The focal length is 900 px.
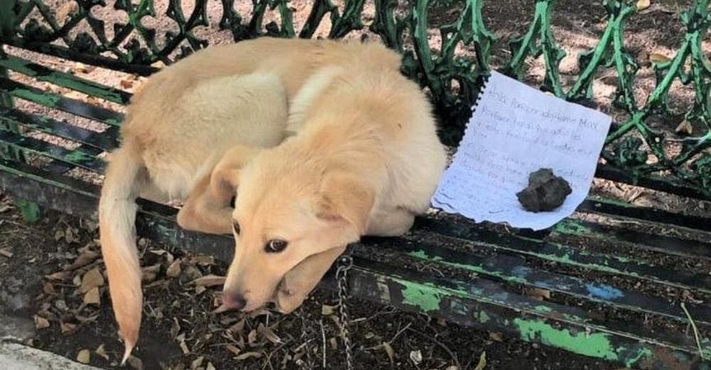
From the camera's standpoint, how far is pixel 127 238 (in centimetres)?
270

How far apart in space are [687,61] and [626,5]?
1.51m

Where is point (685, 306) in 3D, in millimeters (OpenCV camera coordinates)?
(906, 332, 2455)

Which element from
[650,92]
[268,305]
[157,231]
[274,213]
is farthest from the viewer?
[650,92]

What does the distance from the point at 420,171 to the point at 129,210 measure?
2.98 ft

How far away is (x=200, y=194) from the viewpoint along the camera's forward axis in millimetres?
2723

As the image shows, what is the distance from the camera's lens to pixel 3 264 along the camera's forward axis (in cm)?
371

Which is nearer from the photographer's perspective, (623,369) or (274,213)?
(274,213)

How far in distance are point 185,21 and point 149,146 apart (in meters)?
0.95

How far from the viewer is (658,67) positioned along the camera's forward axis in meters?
2.99

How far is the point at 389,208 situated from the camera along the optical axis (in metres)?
2.72

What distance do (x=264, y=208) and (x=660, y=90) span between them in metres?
1.45

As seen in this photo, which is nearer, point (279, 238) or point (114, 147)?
point (279, 238)

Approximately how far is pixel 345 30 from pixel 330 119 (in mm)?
883

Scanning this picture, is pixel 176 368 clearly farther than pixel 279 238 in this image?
Yes

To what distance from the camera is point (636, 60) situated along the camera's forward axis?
4496 mm

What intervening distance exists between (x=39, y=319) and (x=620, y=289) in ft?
7.17

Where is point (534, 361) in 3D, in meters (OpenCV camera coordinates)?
(0.65, 0.64, 3.26)

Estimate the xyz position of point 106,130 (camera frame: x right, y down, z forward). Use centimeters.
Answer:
(-95, -21, 342)

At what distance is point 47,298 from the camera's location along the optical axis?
3559 mm

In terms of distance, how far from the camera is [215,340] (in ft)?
11.1

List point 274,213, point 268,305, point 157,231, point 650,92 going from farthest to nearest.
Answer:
point 650,92, point 268,305, point 157,231, point 274,213

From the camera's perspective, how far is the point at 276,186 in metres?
2.41
